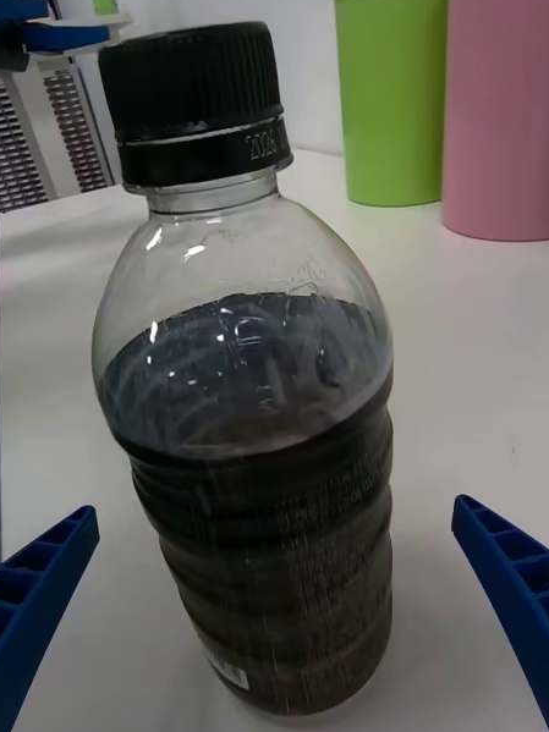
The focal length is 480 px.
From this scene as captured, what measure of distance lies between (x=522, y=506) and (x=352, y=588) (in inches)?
4.79

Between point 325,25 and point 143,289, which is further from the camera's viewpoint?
point 325,25

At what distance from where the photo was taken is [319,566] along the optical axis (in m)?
0.110

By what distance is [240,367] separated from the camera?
8.7 cm

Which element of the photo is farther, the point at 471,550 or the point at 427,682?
the point at 427,682

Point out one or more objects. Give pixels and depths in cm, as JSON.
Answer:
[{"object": "PET bottle", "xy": [247, 387], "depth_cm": 8.8}]

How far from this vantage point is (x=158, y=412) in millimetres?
92

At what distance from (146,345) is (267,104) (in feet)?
0.160

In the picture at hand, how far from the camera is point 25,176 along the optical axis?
3.106 metres

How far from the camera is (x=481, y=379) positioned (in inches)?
11.25

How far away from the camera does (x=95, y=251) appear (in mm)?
602

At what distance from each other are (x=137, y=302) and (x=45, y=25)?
56.8 cm

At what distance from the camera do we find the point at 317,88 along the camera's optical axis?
88.9 cm

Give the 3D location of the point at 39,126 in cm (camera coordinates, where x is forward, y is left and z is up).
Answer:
(135.3, 66.1, 67.5)

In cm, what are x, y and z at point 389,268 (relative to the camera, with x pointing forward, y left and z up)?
(44.1, -10.5, 8.9)

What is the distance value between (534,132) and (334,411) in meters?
0.427

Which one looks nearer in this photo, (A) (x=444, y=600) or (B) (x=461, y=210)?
(A) (x=444, y=600)

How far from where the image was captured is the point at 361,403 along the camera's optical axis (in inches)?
3.75
